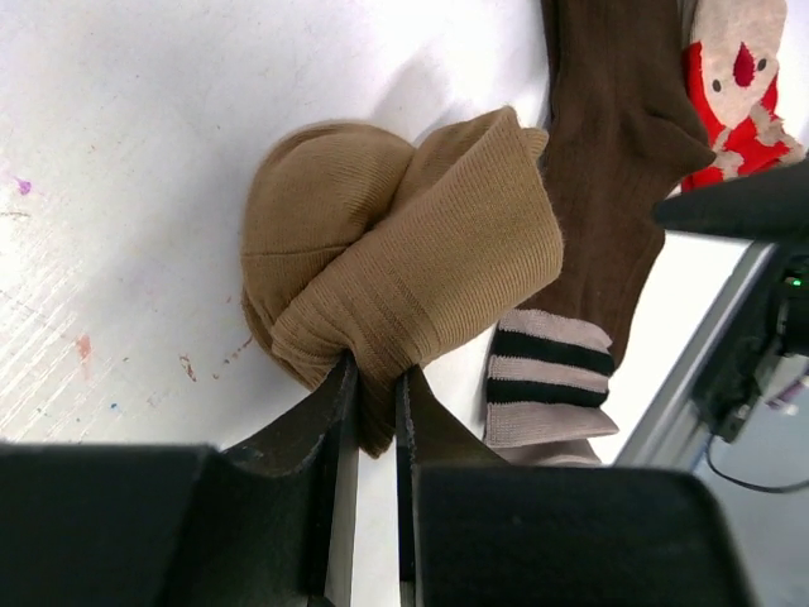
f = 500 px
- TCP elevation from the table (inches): 1.0
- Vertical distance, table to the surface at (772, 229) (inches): 3.9
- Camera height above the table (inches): 5.8
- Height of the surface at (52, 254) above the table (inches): 0.0
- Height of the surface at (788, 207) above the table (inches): 3.9
